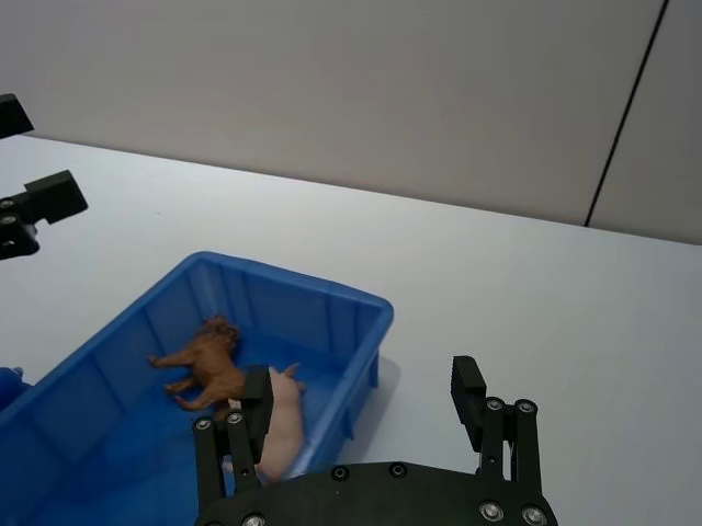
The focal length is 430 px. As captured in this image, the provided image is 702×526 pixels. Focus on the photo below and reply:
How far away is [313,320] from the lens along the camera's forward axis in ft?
1.12

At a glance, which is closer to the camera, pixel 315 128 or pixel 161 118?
pixel 315 128

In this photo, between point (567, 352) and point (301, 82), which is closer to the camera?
point (567, 352)

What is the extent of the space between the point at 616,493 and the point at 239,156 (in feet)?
1.91

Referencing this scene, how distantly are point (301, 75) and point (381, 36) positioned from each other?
4.42 inches

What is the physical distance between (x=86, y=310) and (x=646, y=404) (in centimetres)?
48.9

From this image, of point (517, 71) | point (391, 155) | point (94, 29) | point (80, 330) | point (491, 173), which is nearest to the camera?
point (80, 330)

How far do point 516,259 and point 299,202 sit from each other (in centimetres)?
27.6

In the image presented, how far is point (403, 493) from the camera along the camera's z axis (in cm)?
10.6

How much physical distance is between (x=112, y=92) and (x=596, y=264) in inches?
27.76

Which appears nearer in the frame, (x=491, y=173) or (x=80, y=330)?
(x=80, y=330)

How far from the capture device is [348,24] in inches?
18.70

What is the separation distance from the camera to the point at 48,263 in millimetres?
479

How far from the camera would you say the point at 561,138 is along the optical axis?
1.519 ft

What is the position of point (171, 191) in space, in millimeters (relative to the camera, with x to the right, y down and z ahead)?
(-248, -101, 601)

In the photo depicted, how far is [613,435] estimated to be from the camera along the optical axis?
0.974ft

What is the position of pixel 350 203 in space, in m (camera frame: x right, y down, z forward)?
(0.002, -0.078, 0.561)

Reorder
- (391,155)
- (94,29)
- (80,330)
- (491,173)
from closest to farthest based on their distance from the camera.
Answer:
(80,330) < (491,173) < (391,155) < (94,29)

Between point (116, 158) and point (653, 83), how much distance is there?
2.375ft

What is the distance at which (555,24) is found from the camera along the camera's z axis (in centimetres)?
40.6

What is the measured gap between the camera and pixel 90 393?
11.25 inches

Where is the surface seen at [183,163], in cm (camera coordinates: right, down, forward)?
(-25.7, -15.5, 66.9)

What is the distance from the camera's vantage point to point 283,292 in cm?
33.8
